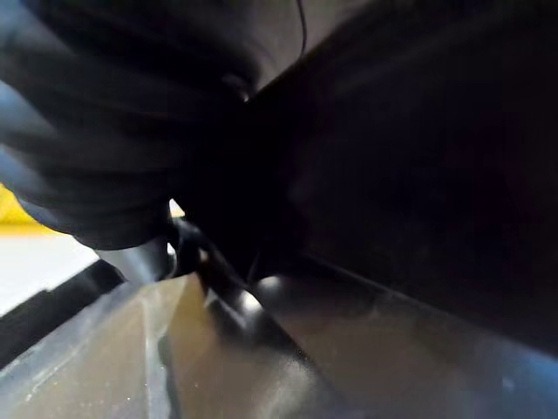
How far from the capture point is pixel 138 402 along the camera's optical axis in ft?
0.281

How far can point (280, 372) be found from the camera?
3.03 inches

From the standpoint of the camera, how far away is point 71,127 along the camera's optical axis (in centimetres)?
4.8

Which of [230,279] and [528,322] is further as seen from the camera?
[230,279]

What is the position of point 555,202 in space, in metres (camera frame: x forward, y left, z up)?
(0.071, -0.078, 0.005)

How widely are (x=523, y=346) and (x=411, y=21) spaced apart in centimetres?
8.4

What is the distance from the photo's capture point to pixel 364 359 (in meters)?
0.071

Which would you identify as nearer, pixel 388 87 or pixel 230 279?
pixel 388 87

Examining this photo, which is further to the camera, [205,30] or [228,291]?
[228,291]

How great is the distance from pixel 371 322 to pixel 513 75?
0.243ft

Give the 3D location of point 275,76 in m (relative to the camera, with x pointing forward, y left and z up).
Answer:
(0.069, -0.001, 0.037)

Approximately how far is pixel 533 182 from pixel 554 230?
0.049ft

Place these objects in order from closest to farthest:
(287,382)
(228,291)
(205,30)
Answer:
(205,30), (287,382), (228,291)

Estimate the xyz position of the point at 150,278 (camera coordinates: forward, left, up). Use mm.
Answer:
(112, 51, -25)

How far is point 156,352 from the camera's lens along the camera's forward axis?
10.7cm

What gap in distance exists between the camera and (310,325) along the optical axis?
0.284ft

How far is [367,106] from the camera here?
0.266 feet

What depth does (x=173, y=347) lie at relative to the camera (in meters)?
0.103

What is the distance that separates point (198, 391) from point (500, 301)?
9.0cm

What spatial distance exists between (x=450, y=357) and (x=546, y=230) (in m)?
0.041

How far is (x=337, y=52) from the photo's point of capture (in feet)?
0.258

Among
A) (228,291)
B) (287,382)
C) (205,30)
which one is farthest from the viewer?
(228,291)

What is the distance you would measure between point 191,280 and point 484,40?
0.133 meters
